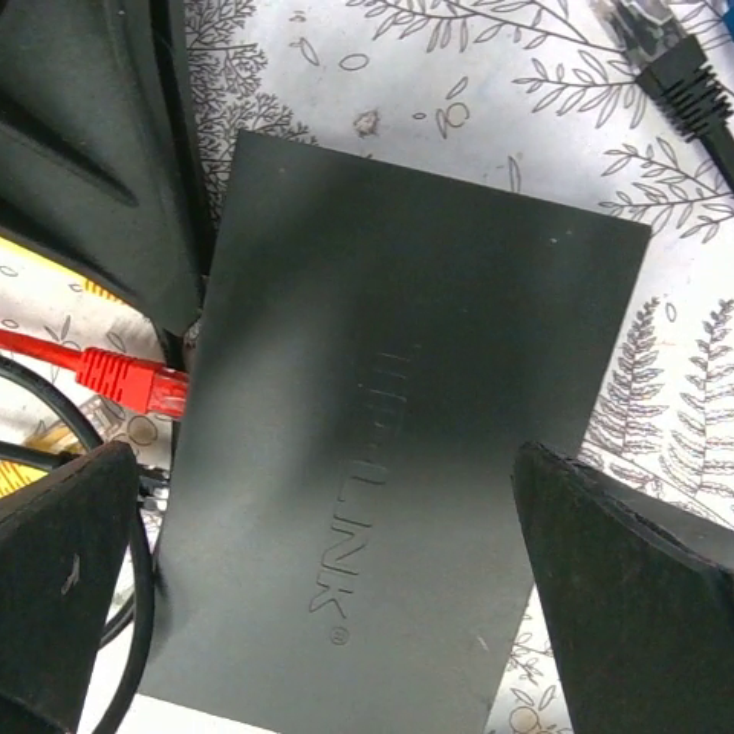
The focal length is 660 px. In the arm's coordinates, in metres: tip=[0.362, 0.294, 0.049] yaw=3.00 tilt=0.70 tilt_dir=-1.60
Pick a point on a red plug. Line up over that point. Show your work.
Red plug: pixel (138, 383)
Going straight down, the gripper lands at: (331, 433)
Error right in the image: about -0.053 m
Error up in the image: about 0.011 m
Image right, in the arm's axes = (cos(yaw), sin(yaw)) = (cos(3.00), sin(3.00)) = (-0.990, 0.141)
Image up, in the arm's axes = (-sin(yaw), cos(yaw)) = (-0.141, -0.990)
Move = error right * image right + error up * image up = -0.053 * (-0.990, 0.141) + 0.011 * (-0.141, -0.990) = (0.051, -0.018) m
Goal = tip + move = (0.362, 0.294) + (0.051, -0.018) = (0.413, 0.276) m
Distance to move = sqrt(0.051^2 + (-0.018)^2) = 0.054 m
Lined up before moving (within 0.02 m)? 0.054 >= 0.02, so no
